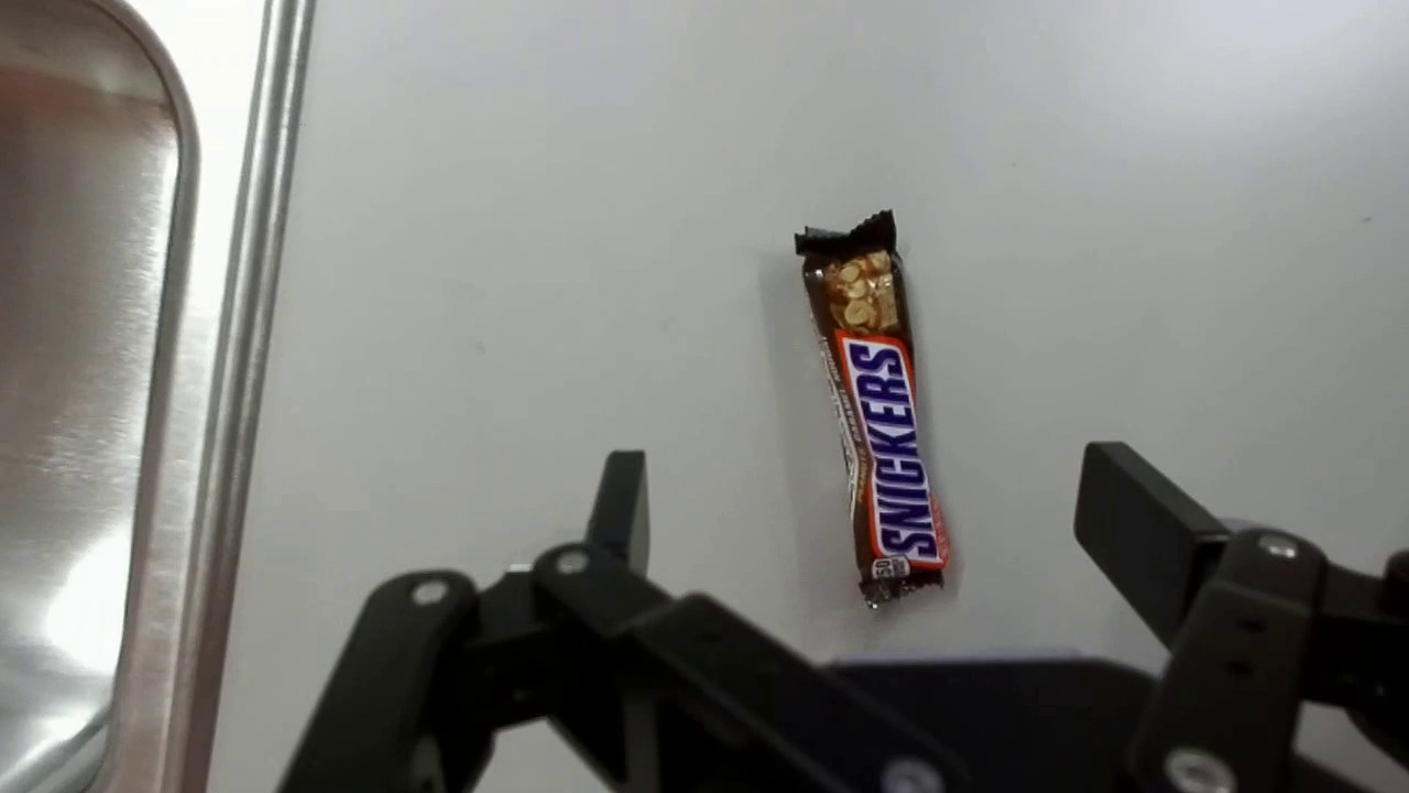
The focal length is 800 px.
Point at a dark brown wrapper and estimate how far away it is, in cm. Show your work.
Location: (853, 276)
Edge pixels: (844, 232), (912, 589)
Size in pixels = √((912 - 844)² + (589 - 232)²) = 363 px
Actual size ≈ 12.3 cm
Depth = focal length × actual size / size in pixels = 800 × 12.3 / 363 = 27.1 cm
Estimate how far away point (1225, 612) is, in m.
0.091
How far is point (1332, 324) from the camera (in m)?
0.289
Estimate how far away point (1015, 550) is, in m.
0.296
